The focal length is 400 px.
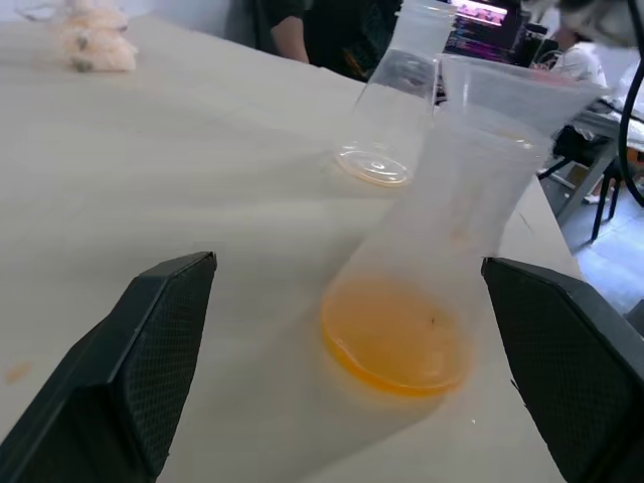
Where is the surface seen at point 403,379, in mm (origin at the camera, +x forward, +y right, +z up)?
(185, 38, -64)

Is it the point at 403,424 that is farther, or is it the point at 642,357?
the point at 403,424

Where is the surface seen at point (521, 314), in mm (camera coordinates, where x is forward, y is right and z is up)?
(83, 42, -15)

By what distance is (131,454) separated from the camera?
0.202 feet

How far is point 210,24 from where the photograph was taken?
0.865 metres

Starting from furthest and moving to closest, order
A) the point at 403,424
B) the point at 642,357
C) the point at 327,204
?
the point at 327,204 → the point at 403,424 → the point at 642,357

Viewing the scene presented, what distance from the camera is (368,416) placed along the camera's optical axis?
17.0 cm

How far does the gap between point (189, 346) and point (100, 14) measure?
17.93 inches

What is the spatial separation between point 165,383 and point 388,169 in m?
0.338

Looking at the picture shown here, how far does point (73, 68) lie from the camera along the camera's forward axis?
0.436m

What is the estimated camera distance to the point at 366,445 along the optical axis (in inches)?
6.26

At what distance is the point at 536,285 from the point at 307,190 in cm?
25.9

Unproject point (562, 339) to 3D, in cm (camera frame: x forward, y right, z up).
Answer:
(7.0, 4.3, -1.7)

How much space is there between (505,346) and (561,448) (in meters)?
0.024

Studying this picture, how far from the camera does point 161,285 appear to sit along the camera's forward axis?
0.238 ft

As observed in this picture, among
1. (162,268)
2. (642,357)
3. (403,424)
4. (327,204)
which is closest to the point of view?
(642,357)

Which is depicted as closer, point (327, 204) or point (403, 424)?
point (403, 424)

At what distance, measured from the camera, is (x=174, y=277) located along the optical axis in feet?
0.249

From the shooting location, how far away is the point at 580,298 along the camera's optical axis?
71mm

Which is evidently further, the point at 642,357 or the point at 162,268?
the point at 162,268

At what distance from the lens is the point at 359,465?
15.2cm
